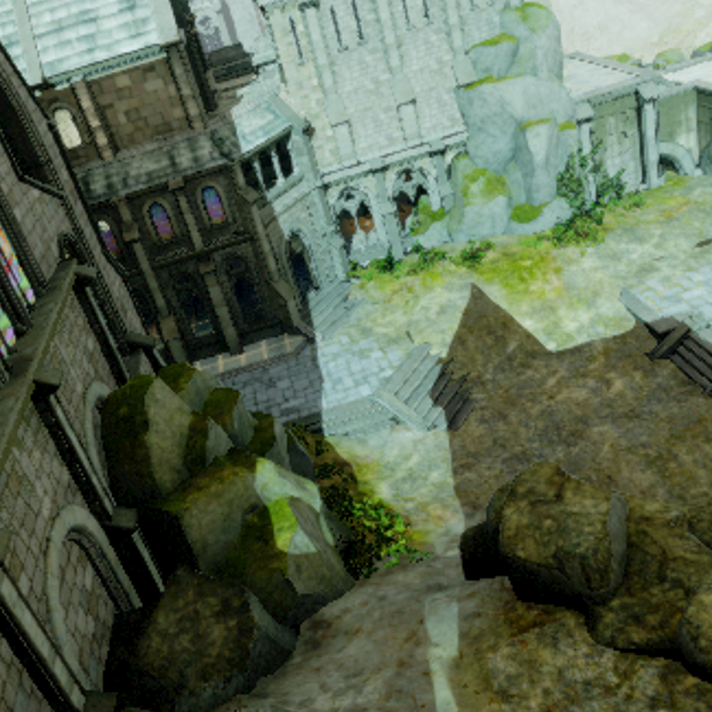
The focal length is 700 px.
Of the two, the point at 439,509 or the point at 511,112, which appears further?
the point at 511,112

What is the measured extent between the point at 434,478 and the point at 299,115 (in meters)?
18.2

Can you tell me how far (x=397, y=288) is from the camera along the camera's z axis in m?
35.8

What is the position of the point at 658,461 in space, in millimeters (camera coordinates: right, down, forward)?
(10024, 3285, 25259)

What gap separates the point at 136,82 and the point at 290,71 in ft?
24.8

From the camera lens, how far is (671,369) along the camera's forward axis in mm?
28238

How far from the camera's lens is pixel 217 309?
3285 cm

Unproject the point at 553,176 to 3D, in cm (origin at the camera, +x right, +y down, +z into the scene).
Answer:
(960, -901, 3446)

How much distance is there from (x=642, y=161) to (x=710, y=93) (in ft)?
14.6

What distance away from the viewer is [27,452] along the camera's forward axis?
14495 mm

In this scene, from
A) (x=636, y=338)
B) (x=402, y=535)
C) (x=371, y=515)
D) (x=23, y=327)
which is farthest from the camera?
(x=636, y=338)

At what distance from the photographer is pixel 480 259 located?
3492 cm

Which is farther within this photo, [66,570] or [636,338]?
[636,338]

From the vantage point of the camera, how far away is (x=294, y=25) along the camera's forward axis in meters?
31.0

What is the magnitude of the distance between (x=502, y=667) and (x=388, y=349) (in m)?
19.5

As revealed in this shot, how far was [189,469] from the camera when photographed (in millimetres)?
19816

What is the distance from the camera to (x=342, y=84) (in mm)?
32772

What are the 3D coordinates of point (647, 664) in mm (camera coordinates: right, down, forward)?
(4676, 4894, 12759)

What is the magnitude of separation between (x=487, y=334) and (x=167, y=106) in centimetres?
1732

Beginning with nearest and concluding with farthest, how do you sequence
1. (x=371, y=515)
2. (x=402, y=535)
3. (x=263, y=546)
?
(x=263, y=546) → (x=402, y=535) → (x=371, y=515)

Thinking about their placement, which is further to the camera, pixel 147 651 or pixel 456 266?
pixel 456 266

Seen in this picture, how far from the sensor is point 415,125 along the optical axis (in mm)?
34039

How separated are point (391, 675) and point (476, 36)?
29.1 metres
